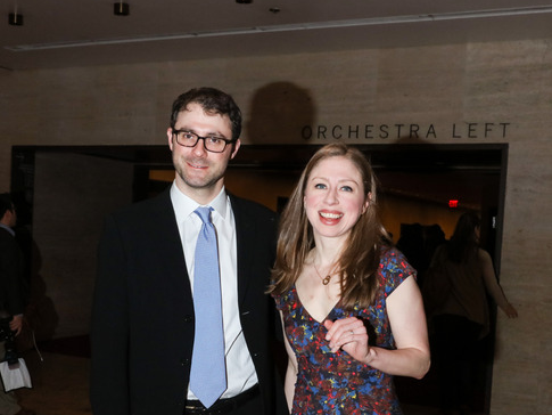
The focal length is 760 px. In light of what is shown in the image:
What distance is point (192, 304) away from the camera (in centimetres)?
234

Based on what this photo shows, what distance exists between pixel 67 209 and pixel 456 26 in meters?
5.63

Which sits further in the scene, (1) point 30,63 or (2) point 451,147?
(1) point 30,63

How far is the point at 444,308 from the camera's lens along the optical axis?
20.4 feet

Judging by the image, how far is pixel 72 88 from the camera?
28.7ft

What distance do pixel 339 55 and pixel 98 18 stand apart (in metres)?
2.27

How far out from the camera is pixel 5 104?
9.20 m

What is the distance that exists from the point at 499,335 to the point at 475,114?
1.96 m

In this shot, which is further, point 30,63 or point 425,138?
point 30,63

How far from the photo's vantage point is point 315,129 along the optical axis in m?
7.41

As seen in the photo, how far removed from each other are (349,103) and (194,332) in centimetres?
521

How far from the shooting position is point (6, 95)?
9.17 meters

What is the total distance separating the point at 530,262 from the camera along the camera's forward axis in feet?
21.5

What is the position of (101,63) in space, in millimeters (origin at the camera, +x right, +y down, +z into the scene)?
(-1935, -1601, 8456)

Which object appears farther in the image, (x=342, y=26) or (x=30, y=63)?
(x=30, y=63)

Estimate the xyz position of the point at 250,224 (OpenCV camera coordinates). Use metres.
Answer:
(-0.08, 0.06, 2.56)

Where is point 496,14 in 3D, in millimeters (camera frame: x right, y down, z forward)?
(1693, -1479, 5815)

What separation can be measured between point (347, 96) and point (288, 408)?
5078 millimetres

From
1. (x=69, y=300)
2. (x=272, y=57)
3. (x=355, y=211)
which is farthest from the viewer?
(x=69, y=300)

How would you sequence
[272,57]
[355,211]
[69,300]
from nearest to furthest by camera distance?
1. [355,211]
2. [272,57]
3. [69,300]

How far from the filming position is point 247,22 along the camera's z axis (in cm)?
642

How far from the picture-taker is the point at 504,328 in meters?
6.63

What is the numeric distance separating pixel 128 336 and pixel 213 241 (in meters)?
0.39
